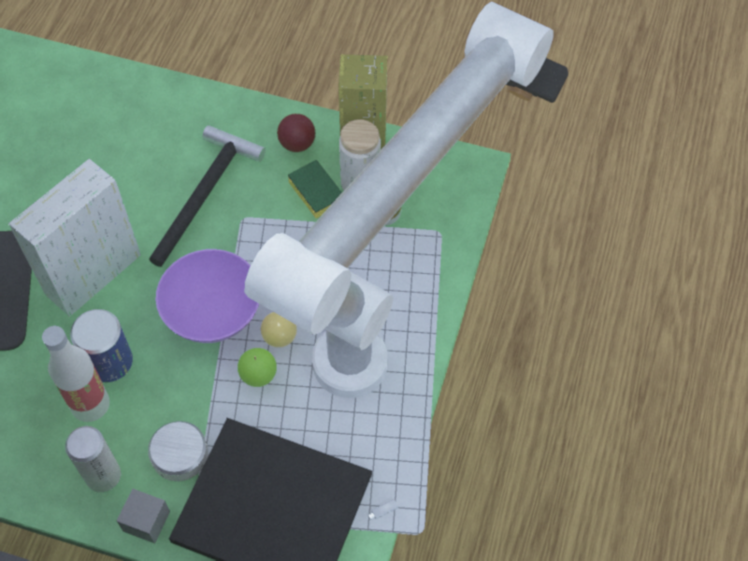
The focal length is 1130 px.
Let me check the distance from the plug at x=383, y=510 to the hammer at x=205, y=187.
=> 2.1ft.
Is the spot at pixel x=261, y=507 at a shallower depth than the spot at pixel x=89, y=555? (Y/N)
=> Y.
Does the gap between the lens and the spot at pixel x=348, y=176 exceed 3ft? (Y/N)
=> Y.
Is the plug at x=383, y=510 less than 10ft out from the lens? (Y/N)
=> Y.
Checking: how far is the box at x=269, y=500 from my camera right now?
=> 5.4ft.
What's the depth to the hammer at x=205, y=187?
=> 6.2ft.
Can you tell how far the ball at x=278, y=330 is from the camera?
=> 5.7ft.
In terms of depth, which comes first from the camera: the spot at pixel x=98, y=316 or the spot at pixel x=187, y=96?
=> The spot at pixel x=98, y=316.
